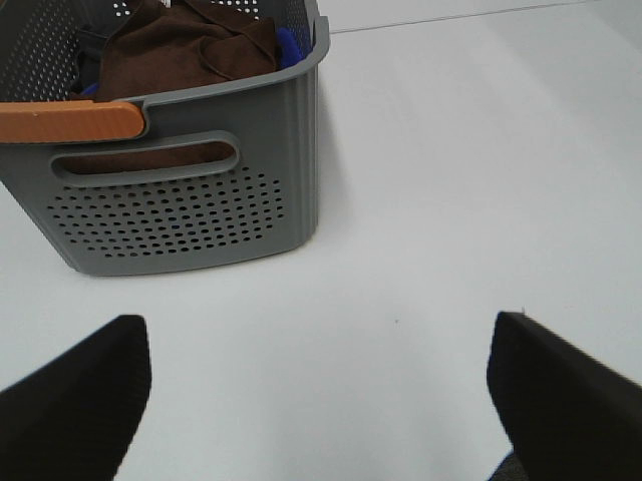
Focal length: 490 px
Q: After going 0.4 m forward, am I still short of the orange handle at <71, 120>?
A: No
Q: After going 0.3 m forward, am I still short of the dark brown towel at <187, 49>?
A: Yes
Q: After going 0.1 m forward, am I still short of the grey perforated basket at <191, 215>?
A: Yes
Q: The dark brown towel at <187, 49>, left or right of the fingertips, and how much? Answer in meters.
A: Left by 0.126 m
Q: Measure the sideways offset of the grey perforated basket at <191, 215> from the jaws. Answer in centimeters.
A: Left by 9.4 cm
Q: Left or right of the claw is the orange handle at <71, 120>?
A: Left
